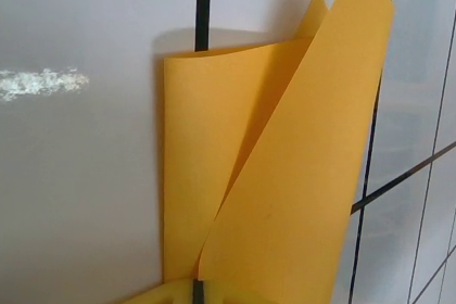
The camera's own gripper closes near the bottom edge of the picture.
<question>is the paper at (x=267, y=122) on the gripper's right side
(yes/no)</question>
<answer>yes</answer>
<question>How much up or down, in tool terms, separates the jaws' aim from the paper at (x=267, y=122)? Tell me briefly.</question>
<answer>Estimate: 0.034 m up.</answer>
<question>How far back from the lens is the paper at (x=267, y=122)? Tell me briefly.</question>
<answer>Close to 0.098 m.</answer>
